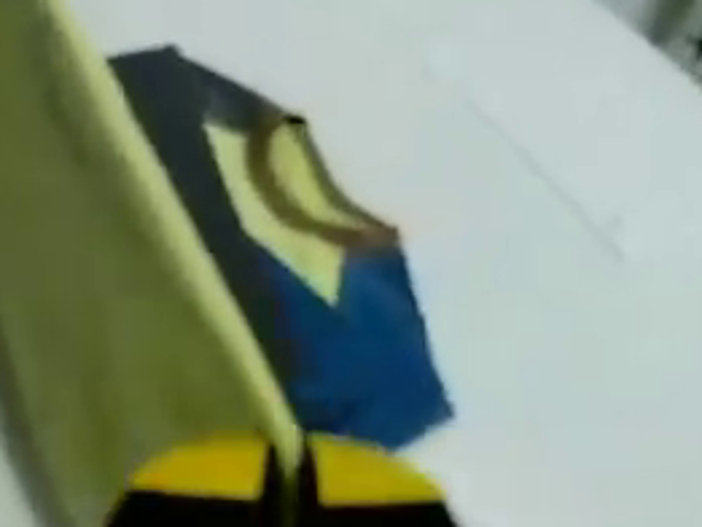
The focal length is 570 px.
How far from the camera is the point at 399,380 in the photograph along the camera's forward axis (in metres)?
0.307

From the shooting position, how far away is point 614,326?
1.262ft

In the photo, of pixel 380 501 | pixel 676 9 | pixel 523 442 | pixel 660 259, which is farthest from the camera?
pixel 676 9

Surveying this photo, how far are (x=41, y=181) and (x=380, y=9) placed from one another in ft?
1.593

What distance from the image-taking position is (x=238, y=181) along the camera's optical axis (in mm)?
355

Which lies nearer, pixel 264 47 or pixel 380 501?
pixel 380 501

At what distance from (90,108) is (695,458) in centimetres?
41.7

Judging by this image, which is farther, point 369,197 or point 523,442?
point 369,197

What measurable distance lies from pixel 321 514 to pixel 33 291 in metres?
0.153

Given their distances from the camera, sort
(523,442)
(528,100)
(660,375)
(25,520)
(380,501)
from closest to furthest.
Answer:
(380,501) < (25,520) < (523,442) < (660,375) < (528,100)

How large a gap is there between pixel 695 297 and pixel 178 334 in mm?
458

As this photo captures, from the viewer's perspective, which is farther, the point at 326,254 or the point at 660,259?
the point at 660,259

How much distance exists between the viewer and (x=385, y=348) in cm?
31.7

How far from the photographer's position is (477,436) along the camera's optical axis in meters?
0.303

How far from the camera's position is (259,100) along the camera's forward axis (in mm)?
407

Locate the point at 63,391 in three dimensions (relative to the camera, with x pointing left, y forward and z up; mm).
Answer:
(99, 179, -49)

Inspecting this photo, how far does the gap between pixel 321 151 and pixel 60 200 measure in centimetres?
25.1

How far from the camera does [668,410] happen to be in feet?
1.156

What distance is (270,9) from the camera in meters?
0.505

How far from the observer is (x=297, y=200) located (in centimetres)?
36.1

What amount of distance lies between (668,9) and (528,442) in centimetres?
275.1

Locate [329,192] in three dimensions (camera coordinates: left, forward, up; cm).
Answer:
(1.4, 37.3, 4.7)

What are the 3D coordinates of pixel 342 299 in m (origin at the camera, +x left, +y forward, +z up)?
(0.004, 0.327, -0.021)
